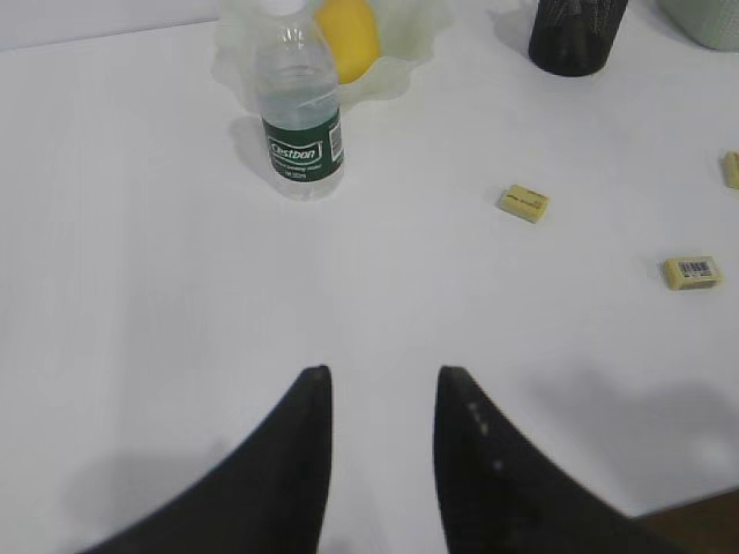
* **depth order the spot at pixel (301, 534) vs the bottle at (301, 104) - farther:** bottle at (301, 104)
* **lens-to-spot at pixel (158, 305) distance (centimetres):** 40.9
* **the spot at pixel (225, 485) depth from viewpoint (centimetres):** 7.5
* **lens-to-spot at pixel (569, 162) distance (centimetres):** 48.8
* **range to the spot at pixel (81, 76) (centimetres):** 57.0
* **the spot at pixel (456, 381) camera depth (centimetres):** 10.8
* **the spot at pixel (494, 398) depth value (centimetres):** 36.3
